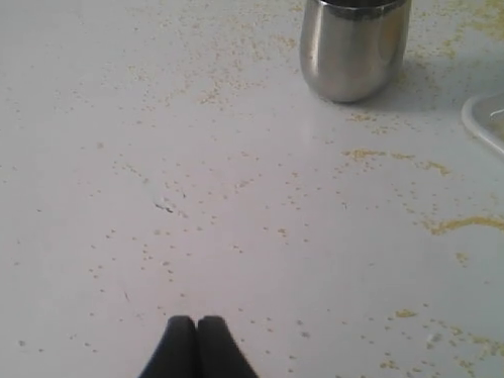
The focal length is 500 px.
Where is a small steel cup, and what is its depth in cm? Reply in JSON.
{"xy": [353, 39], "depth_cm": 33.5}
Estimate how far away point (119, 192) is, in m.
0.339
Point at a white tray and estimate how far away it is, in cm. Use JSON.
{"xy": [487, 113], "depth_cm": 34.7}
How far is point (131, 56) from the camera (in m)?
0.463
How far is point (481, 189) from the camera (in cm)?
30.7
